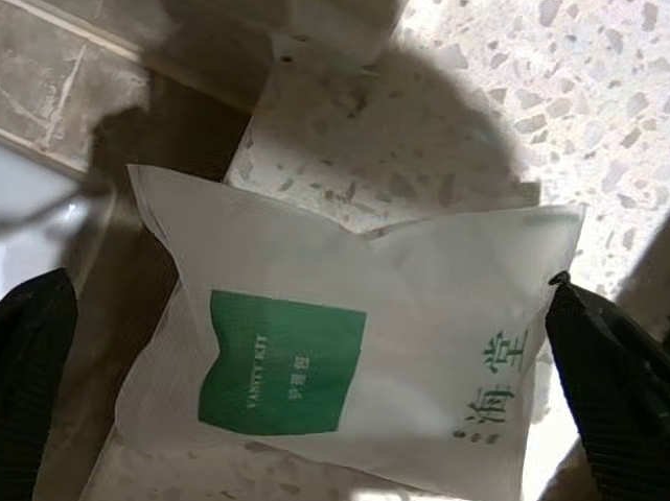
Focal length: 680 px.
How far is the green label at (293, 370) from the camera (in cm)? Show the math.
Real span: about 3.0 cm
Edges: (217, 359), (351, 380)
Span in pixels = sqrt((351 - 217)^2 + (380 - 359)^2) = 136 px
Depth = focal length * real span / span in pixels = 680 * 3.0 / 136 = 15.0 cm
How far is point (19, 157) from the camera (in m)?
0.39
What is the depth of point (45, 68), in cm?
40.0
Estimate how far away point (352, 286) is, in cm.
14.8
